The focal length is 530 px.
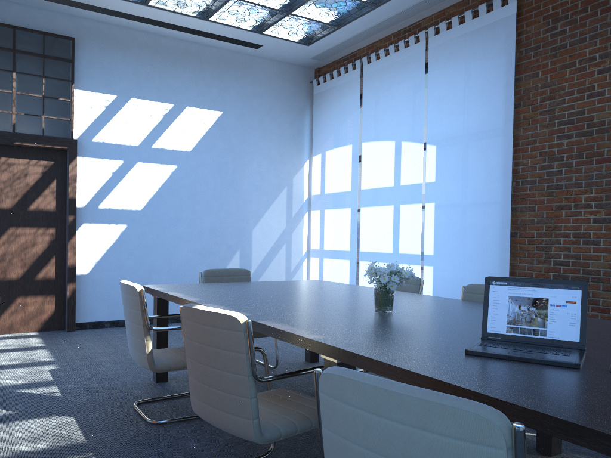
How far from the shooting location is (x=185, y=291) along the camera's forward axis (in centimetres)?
410

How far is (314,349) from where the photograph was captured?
2.22 meters

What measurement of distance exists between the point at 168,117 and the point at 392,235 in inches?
138

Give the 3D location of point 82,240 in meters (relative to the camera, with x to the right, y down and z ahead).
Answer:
(-2.88, -0.12, 6.82)

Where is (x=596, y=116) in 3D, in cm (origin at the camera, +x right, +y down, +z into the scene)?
(259, -119, 471)

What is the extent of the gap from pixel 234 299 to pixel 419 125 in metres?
3.89

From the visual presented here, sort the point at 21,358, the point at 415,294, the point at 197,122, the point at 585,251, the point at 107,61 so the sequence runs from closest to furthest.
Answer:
the point at 415,294, the point at 585,251, the point at 21,358, the point at 107,61, the point at 197,122

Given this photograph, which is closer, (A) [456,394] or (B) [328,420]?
(B) [328,420]

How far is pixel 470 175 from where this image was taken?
581cm

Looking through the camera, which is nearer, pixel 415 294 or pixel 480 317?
pixel 480 317

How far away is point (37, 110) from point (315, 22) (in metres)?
3.64

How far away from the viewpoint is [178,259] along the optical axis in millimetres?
7503

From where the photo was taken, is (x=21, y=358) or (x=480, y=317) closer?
(x=480, y=317)

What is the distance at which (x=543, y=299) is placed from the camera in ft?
6.99

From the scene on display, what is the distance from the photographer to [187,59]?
7494 mm

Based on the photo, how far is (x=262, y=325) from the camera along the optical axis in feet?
8.61

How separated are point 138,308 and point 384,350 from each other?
1932mm

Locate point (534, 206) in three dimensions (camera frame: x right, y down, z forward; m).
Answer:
(2.27, -0.43, 5.23)

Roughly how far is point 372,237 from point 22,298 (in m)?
4.53

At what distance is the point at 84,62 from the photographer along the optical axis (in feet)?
22.2

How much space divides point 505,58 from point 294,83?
12.5ft

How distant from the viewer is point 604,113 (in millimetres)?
4650

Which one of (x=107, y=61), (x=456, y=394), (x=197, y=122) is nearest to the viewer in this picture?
(x=456, y=394)
